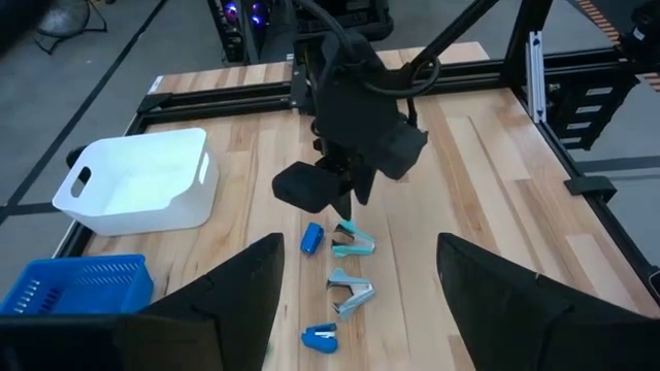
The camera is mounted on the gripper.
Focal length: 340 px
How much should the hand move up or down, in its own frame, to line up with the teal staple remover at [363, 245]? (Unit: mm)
165 millimetres down

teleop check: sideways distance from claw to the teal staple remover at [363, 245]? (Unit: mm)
30 millimetres right

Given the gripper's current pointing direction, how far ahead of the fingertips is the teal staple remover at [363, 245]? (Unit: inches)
11.5 inches

